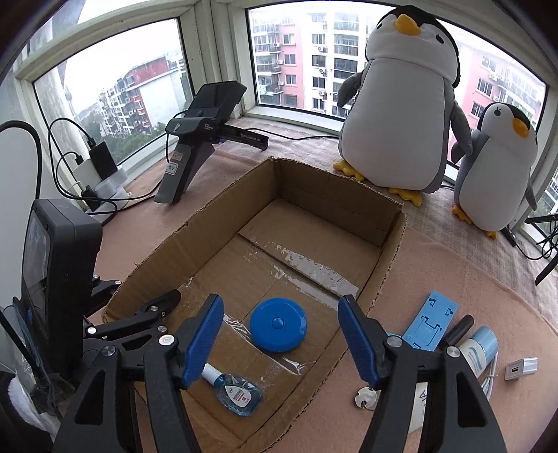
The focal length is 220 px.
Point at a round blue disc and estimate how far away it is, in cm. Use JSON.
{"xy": [278, 321], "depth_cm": 17.5}
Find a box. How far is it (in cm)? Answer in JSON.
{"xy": [307, 235], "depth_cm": 24.4}
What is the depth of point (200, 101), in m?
0.282
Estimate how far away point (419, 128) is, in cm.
20.6
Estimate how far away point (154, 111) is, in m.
0.374
